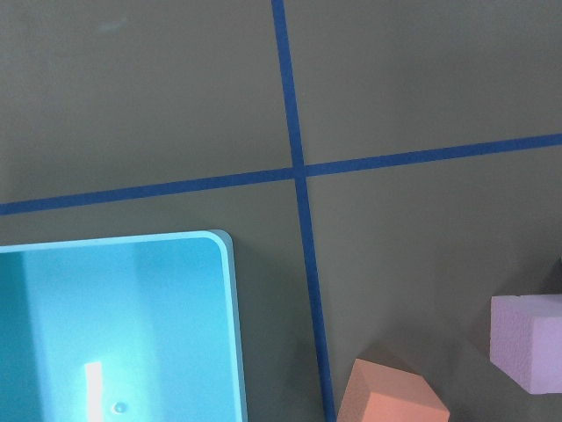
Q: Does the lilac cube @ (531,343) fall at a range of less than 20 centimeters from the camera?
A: no
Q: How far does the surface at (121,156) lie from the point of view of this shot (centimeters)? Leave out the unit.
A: 35
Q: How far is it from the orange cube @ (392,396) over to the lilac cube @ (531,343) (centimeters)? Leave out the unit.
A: 11
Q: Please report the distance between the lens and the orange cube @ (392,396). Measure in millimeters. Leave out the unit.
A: 306
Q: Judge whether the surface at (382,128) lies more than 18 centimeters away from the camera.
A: yes
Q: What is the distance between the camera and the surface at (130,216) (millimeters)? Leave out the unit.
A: 356
